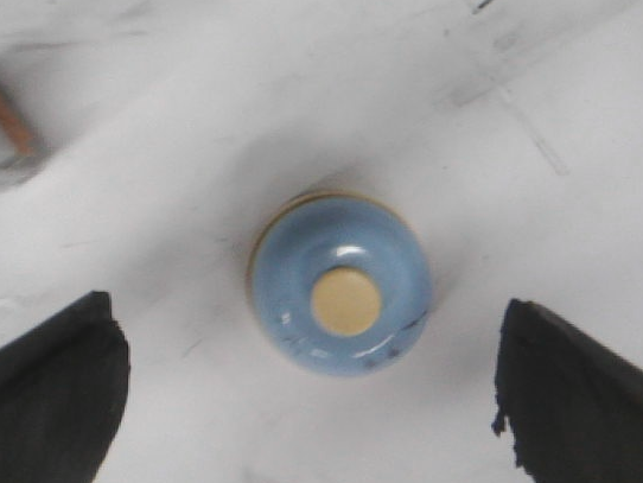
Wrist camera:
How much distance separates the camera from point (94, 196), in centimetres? 19.4 centimetres.
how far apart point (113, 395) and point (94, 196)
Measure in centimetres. 10.8 centimetres.
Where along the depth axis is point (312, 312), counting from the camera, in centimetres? 16.3 centimetres.
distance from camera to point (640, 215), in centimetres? 20.6 centimetres.
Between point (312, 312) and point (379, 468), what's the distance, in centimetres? 7.7 centimetres.
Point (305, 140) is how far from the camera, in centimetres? 19.6 centimetres.
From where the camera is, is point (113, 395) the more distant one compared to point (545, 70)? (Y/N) N.
